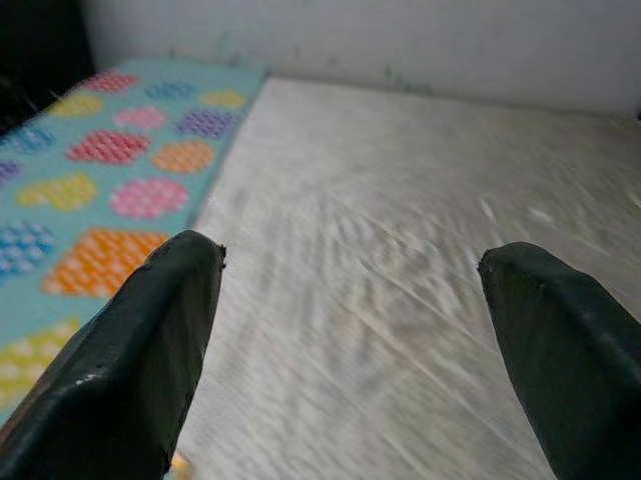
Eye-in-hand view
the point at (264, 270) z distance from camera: 0.619m
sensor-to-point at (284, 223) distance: 0.716m
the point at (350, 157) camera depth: 0.935m
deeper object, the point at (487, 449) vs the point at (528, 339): the point at (487, 449)
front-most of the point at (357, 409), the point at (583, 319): the point at (583, 319)
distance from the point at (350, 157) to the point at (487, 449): 0.654m
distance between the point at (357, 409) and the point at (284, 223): 0.353m
